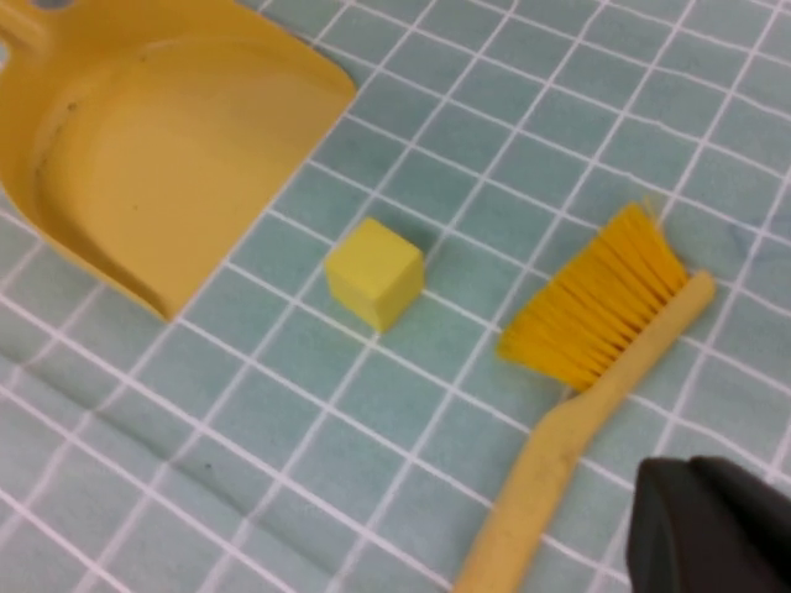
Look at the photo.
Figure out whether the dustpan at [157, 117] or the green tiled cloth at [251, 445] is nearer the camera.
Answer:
The green tiled cloth
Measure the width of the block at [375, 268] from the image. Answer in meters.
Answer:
0.046 meters
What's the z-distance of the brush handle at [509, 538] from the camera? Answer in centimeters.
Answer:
30.8 centimeters
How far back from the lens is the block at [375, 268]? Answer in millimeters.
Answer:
350 millimeters
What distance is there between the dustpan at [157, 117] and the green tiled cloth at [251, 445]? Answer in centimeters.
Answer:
21.0 centimeters
